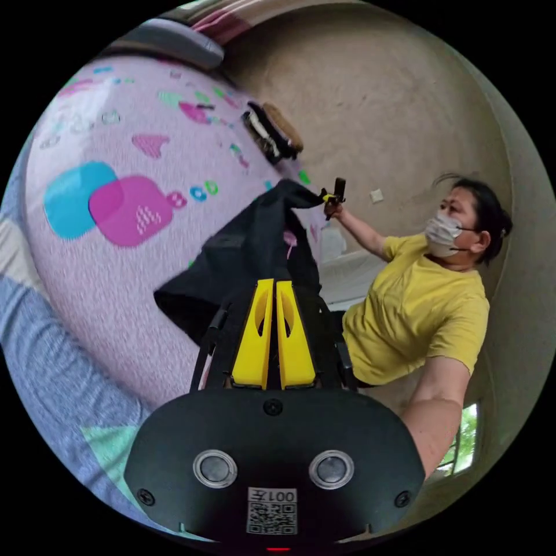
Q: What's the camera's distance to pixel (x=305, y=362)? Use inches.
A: Somewhere near 2.6 in.
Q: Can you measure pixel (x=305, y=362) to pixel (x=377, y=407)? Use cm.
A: The distance is about 3.6 cm.
